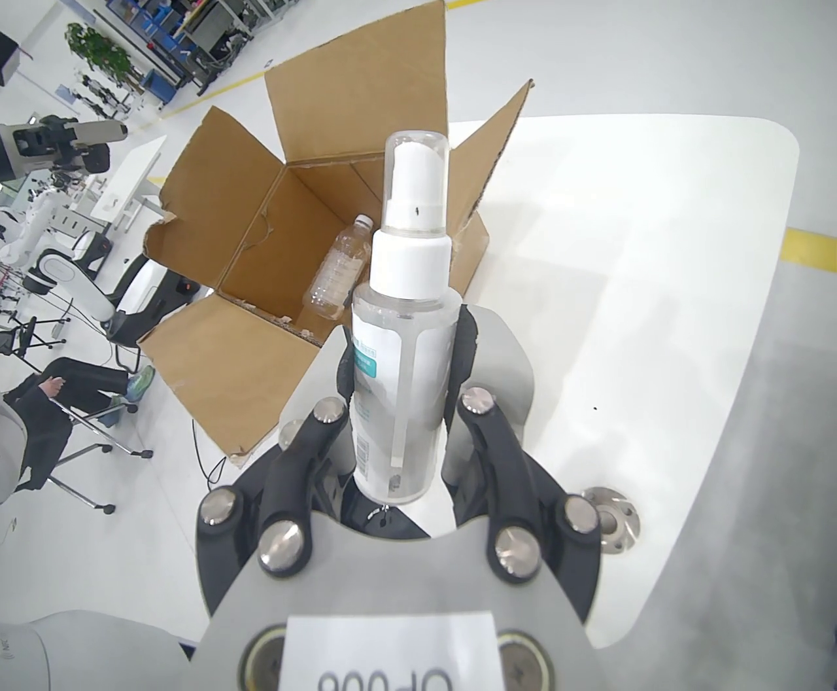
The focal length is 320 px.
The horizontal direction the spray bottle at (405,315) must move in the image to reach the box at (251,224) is left.
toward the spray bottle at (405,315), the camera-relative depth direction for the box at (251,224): closer
